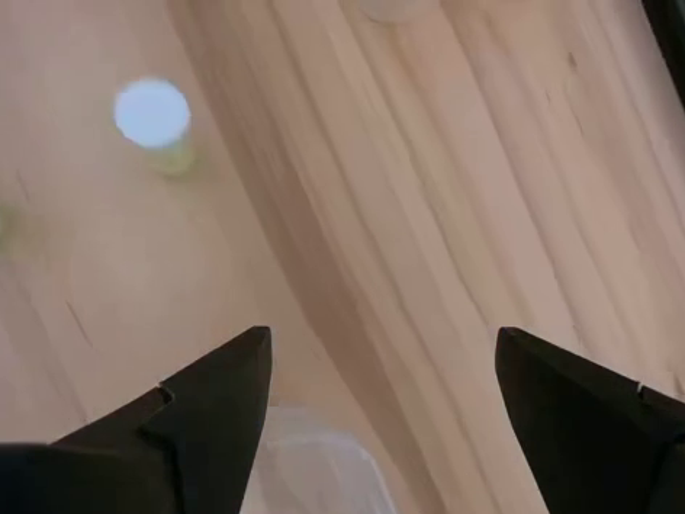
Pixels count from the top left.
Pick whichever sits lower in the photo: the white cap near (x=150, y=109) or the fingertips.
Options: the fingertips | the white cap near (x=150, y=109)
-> the fingertips
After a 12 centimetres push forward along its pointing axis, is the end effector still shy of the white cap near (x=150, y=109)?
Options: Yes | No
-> No
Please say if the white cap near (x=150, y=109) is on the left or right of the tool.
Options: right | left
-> left
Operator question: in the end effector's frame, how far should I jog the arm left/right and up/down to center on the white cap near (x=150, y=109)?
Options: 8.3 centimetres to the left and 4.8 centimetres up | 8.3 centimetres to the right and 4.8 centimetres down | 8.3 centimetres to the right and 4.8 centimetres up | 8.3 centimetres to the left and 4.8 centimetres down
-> 8.3 centimetres to the left and 4.8 centimetres up
